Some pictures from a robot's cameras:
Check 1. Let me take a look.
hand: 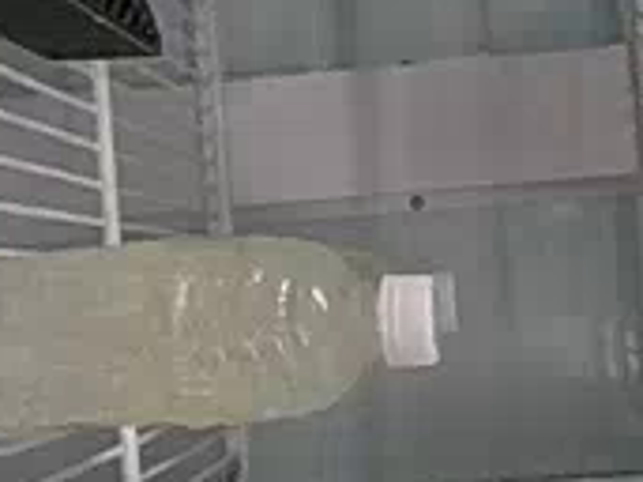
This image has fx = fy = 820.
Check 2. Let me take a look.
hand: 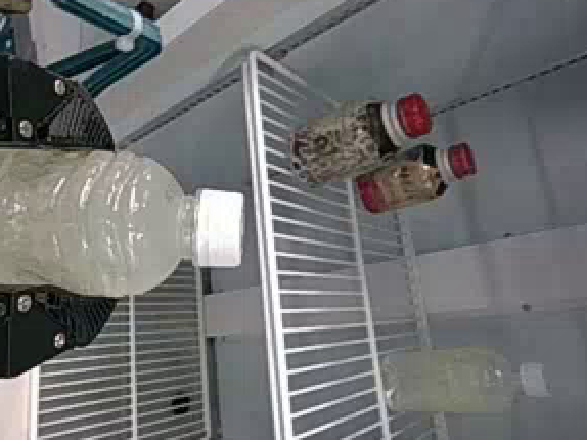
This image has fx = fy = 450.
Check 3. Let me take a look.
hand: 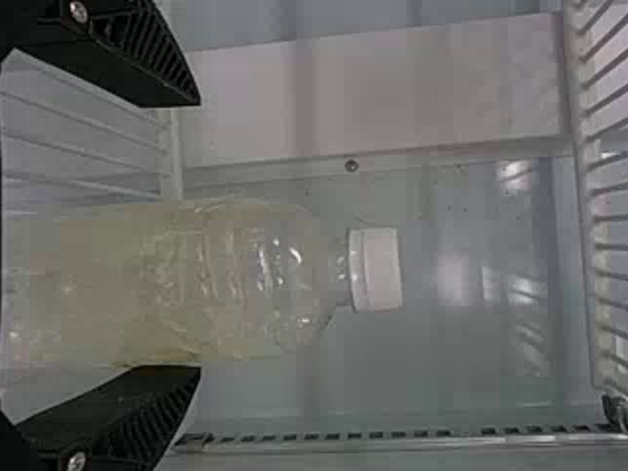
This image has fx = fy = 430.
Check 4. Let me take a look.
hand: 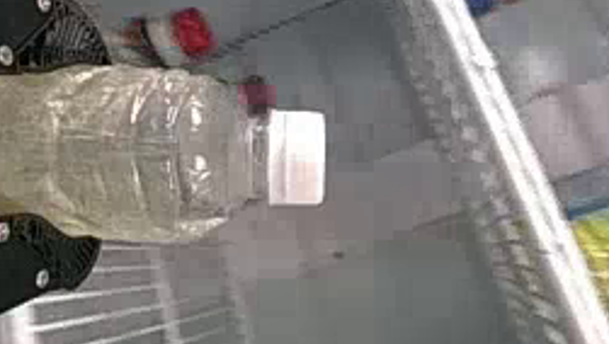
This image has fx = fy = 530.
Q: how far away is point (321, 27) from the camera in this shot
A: 65.2cm
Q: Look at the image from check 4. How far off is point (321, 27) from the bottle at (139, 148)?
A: 54.3cm
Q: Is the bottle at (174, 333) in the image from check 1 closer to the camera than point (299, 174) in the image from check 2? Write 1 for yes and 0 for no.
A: 1
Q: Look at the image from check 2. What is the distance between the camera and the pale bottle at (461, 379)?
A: 44.8cm
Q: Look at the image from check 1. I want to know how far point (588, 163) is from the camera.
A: 50.5cm
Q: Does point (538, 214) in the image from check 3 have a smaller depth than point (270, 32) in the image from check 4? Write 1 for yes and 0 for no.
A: 1
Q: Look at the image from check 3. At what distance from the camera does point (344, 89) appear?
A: 29.4cm
